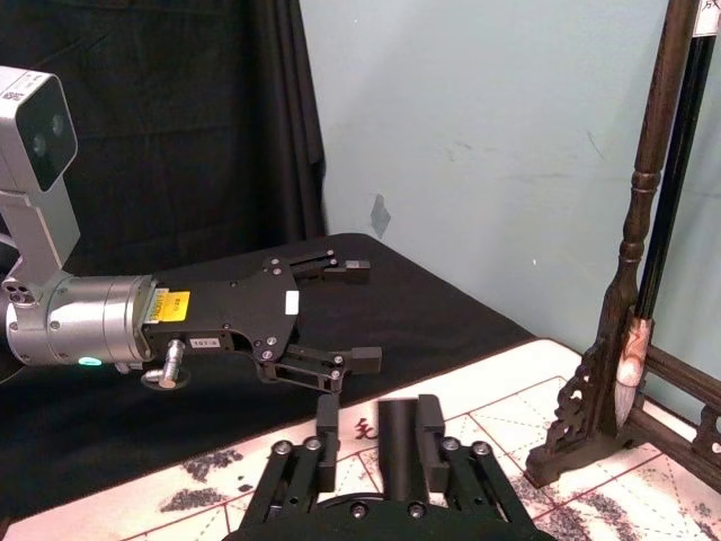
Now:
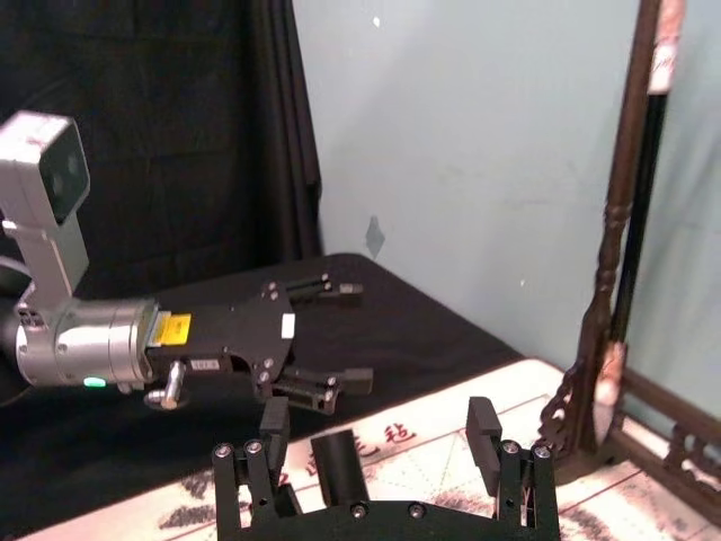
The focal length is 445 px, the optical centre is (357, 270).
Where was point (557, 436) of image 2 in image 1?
[574, 418]
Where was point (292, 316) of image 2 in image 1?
[296, 292]
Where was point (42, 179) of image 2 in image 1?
[21, 139]
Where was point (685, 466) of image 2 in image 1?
[715, 449]
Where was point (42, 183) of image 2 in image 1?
[21, 142]
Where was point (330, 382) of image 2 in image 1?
[337, 361]
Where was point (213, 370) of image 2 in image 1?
[213, 348]
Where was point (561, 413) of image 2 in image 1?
[579, 394]
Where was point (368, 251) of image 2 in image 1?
[374, 231]
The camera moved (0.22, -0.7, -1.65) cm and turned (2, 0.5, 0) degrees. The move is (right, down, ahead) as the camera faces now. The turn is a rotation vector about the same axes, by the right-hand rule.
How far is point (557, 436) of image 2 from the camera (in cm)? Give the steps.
Match in image 1: (574, 418)
Lens distortion: small
With the camera's turn undone = (574, 418) rotated by (-2, -0.5, 0) degrees = (572, 435)
Shift in x = 572 - 557 = 15 px
Pixels from centre = 572 - 357 = 215 px
Depth = (focal length * move right - pixels from centre * move ahead) / shift = (445 * 0.22 - 215 * (-1.65)) / 15 = (97.9 - (-354.75)) / 15 = 452.65 / 15 = 30.2 cm
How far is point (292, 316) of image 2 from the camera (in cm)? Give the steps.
Match in image 1: (296, 292)
Lens distortion: small
With the camera's turn undone = (296, 292) rotated by (-2, -0.5, 0) degrees = (292, 308)
Shift in y = 308 - 316 = -8 px, too small to triangulate
Estimated depth: about 30.9 cm
